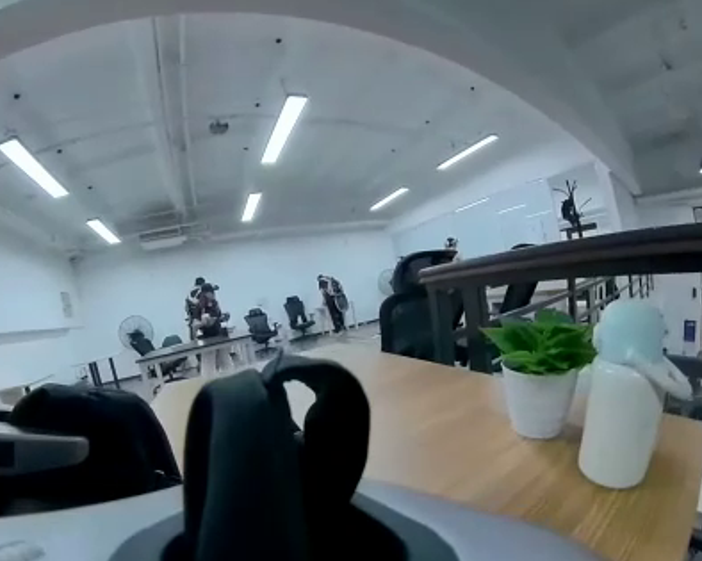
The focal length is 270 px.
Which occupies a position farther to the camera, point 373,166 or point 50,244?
point 373,166

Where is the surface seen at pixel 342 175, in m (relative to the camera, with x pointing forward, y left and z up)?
(6.041, 0.127, 2.347)

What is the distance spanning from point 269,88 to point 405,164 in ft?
12.226

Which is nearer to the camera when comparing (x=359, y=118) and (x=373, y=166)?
(x=359, y=118)

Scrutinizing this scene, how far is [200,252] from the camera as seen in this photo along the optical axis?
201.74 inches

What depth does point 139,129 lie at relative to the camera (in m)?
2.571

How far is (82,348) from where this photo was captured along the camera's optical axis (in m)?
3.845

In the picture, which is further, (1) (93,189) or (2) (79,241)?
(2) (79,241)

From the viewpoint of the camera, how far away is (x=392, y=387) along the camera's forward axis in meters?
0.602

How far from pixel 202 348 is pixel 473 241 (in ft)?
17.906

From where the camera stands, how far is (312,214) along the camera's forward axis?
617.2 cm

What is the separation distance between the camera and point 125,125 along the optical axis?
2359 mm

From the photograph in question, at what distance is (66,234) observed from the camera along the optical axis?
3.544m

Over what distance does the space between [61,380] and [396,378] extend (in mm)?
5892

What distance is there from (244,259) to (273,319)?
146.2 cm

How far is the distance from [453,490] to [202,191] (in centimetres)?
576.0

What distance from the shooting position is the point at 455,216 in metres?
5.985

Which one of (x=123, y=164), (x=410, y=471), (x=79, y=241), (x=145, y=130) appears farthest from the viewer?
(x=79, y=241)

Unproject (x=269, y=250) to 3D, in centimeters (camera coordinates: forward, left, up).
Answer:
(573.4, 173.8, 69.9)

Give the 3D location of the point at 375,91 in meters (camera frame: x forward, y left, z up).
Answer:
(3.698, -0.439, 2.721)

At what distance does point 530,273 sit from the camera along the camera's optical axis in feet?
2.058

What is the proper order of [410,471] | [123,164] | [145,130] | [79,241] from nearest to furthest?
1. [410,471]
2. [145,130]
3. [123,164]
4. [79,241]

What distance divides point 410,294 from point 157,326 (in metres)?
5.579
